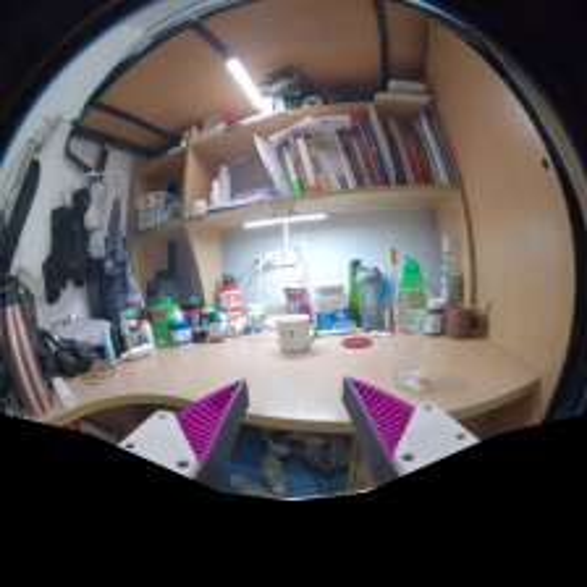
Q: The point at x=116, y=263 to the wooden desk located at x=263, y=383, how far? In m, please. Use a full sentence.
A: distance from the point at x=116, y=263 to the wooden desk located at x=263, y=383 is roughly 0.732 m
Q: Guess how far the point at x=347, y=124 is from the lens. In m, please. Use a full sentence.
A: The point at x=347, y=124 is at a depth of 0.617 m.
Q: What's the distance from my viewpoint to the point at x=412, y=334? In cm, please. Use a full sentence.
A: From where the picture was taken, the point at x=412, y=334 is about 34.1 cm away.
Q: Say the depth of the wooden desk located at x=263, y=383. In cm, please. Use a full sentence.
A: The z-distance from the camera to the wooden desk located at x=263, y=383 is 44.3 cm.
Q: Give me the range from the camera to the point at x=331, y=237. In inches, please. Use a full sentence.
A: From where the picture was taken, the point at x=331, y=237 is about 39.9 in away.
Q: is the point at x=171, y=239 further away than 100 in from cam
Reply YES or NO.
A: NO
